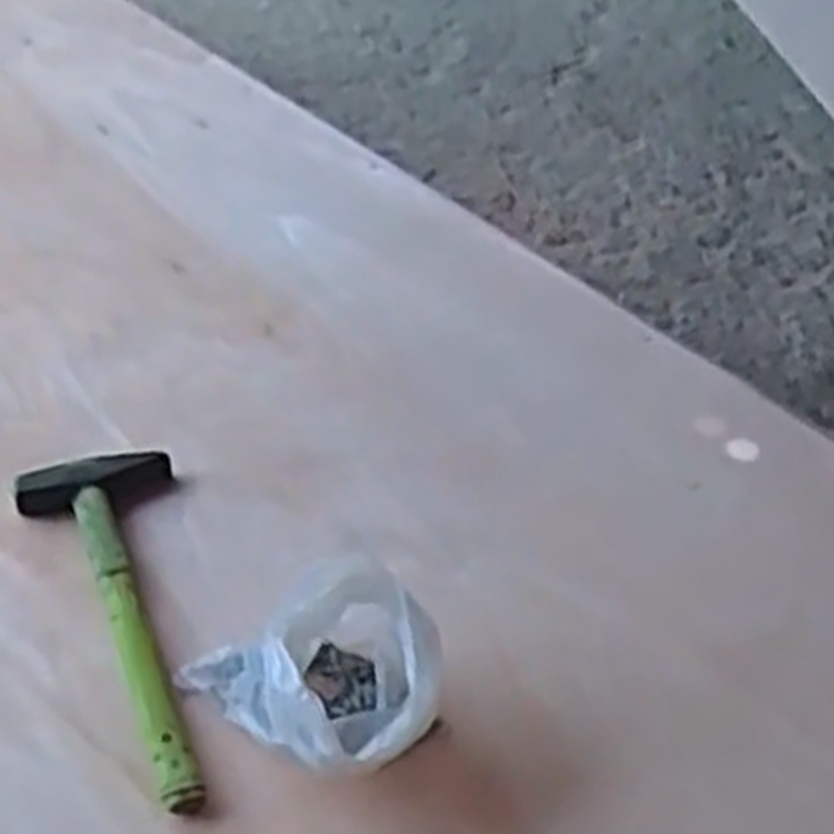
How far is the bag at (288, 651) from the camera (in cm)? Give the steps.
Edges: (247, 733), (422, 605)
Physical span parallel to the image plane: about 11.2 cm
Apparent span = sqrt((422 - 247)^2 + (733 - 605)^2) = 217 px
Focal length: about 1360 px
Distance from the camera = focal length * physical span / apparent span = 1360 * 11.2 / 217 = 70.2 cm
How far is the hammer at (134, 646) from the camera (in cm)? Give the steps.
Edges: (138, 451), (176, 815)
Physical span parallel to the image plane: about 20.2 cm
Apparent span = sqrt((176 - 138)^2 + (815 - 451)^2) = 366 px
Distance from the camera = focal length * physical span / apparent span = 1360 * 20.2 / 366 = 75.1 cm
